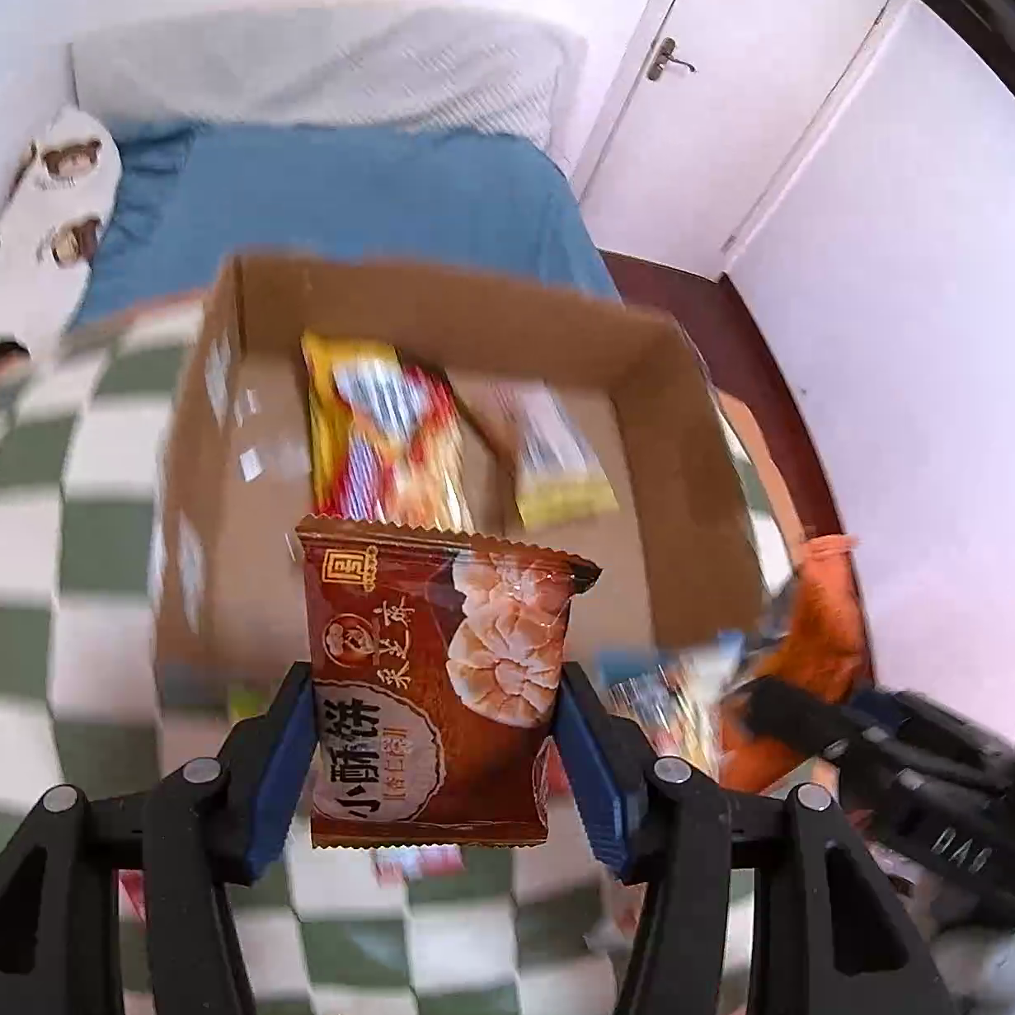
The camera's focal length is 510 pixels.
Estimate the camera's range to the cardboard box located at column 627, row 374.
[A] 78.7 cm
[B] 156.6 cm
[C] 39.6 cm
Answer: C
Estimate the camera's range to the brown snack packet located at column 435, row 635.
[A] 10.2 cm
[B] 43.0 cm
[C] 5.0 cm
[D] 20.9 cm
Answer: A
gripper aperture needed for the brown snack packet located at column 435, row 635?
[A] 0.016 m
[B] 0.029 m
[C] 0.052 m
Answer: C
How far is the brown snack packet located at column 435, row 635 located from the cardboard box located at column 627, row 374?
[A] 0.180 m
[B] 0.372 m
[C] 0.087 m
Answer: B
